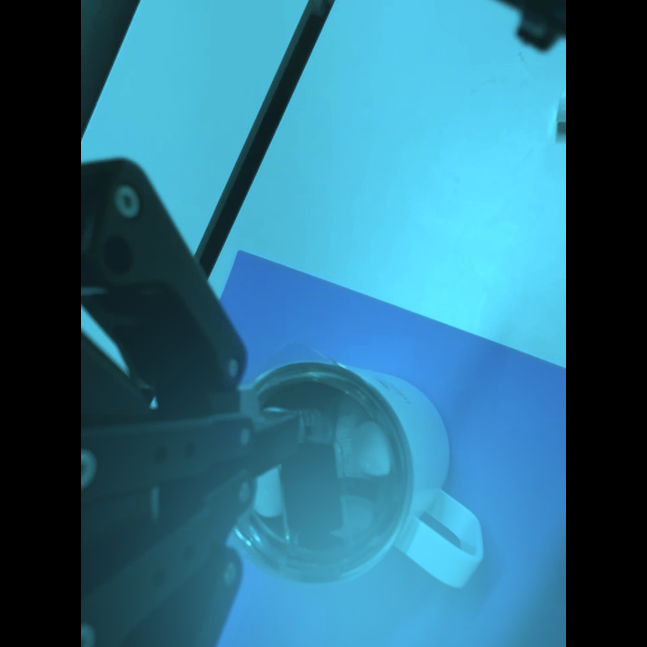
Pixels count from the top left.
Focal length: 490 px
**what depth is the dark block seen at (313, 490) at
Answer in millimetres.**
About 190 mm

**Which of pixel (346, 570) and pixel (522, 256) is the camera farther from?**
Pixel (522, 256)

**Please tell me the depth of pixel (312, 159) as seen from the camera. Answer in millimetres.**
About 324 mm

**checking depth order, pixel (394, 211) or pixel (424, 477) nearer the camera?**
Pixel (424, 477)

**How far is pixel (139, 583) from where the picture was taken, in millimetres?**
About 81 mm

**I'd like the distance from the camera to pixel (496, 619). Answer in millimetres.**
About 240 mm

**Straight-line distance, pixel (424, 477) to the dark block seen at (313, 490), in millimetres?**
About 43 mm

